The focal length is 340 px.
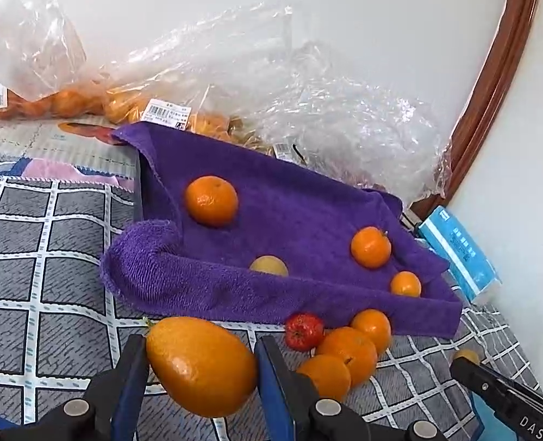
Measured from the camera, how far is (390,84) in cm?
57.5

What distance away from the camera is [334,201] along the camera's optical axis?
1.399 ft

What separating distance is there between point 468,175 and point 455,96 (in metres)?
0.182

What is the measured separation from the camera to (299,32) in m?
0.468

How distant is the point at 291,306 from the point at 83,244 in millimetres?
129

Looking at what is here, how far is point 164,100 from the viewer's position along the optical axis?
37.5 cm

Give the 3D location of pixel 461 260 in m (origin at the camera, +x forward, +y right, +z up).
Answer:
(0.446, 0.292, -0.050)

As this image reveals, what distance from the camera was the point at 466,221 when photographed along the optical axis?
0.689 metres

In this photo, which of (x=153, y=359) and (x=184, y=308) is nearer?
(x=153, y=359)

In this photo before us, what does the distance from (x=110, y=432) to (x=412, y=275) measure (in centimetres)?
30.3

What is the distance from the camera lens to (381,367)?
225mm

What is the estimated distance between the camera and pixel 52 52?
0.658 ft

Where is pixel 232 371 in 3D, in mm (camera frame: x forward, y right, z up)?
(97, -11, -47)

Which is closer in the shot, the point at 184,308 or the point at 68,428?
the point at 68,428

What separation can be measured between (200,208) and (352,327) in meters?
0.135

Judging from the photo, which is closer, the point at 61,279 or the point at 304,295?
the point at 61,279

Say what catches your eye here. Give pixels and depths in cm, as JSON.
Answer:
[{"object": "bag labels", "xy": [165, 113], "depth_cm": 37.2}]

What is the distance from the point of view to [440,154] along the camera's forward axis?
58.4 centimetres
